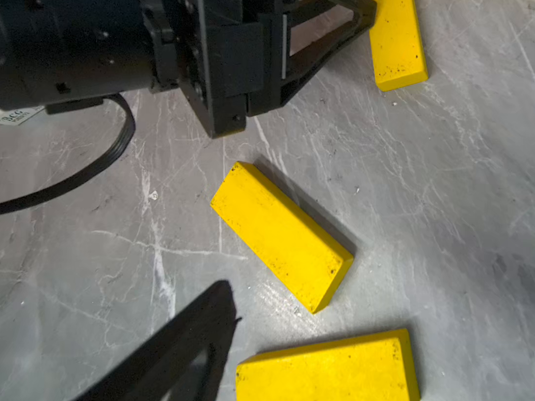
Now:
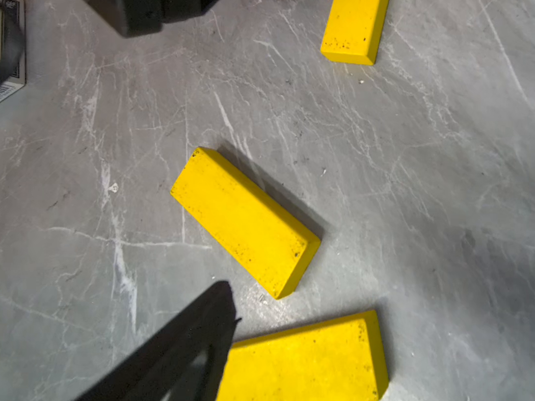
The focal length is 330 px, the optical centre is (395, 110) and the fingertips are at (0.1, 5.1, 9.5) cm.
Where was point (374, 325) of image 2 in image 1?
[407, 344]
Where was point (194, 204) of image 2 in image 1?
[233, 216]
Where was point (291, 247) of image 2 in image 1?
[327, 263]
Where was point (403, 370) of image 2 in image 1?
[433, 389]
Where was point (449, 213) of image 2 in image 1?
[480, 237]
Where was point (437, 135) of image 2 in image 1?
[469, 160]
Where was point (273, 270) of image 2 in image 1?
[310, 285]
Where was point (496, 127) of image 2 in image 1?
[528, 155]
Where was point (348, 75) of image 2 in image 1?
[381, 96]
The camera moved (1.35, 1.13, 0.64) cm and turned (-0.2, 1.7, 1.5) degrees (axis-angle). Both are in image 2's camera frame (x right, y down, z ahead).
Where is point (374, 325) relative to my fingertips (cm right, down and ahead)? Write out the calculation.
Same point in image 1: (407, 344)
Lens distortion: small
Without the rotation = (407, 344) rotated by (0.2, -1.7, -1.5) degrees = (403, 342)
Disparity in x = 403 - 374 = 29 px
Pixels from centre = 403 - 395 = 8 px
Depth = (focal length · move right - pixels from centre · move ahead) / disparity = (330 · 1.35 - 8 · 0.64) / 29 = (445.5 - 5.12) / 29 = 440.38 / 29 = 15.2 cm
Right of the camera ≈ -1.0 cm
Down from the camera ≈ 9.3 cm
From the fingertips = (right, down, depth) - fingertips = (-1.0, 9.3, 15.2) - (0.1, 5.1, 9.5) = (-1.1, 4.2, 5.7) cm
Between the fingers? no
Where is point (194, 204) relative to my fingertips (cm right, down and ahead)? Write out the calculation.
Same point in image 1: (233, 216)
Lens distortion: small
Without the rotation = (233, 216) rotated by (0.2, -1.7, -1.5) degrees = (224, 221)
Disparity in x = 224 - 194 = 30 px
Pixels from centre = 224 - 395 = -171 px
Depth = (focal length · move right - pixels from centre · move ahead) / disparity = (330 · 1.35 - (-171) · 0.64) / 30 = (445.5 - (-109.44)) / 30 = 554.94 / 30 = 18.5 cm
Right of the camera ≈ -11.3 cm
Down from the camera ≈ 4.9 cm
From the fingertips = (right, down, depth) - fingertips = (-11.3, 4.9, 18.5) - (0.1, 5.1, 9.5) = (-11.4, -0.2, 9.0) cm
Between the fingers? no
